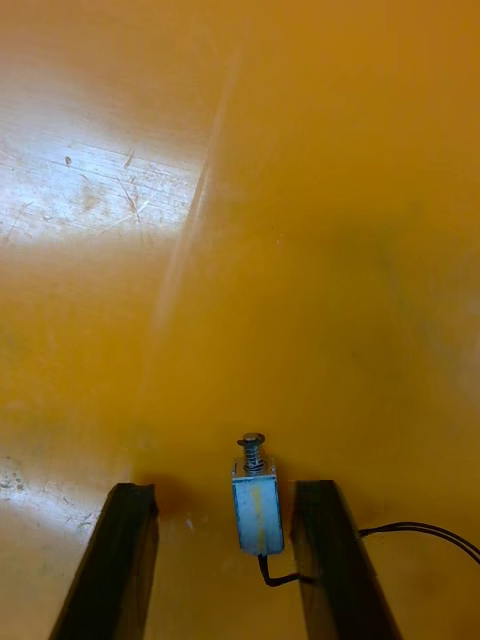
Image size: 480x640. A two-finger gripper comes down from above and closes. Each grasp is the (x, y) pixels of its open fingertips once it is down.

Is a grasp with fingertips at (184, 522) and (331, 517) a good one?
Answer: Yes

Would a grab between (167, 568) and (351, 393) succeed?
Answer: Yes

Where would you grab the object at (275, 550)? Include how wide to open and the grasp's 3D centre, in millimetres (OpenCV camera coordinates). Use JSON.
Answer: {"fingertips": [[191, 486], [320, 480]], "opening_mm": 34, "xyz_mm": [7, 45, 102]}

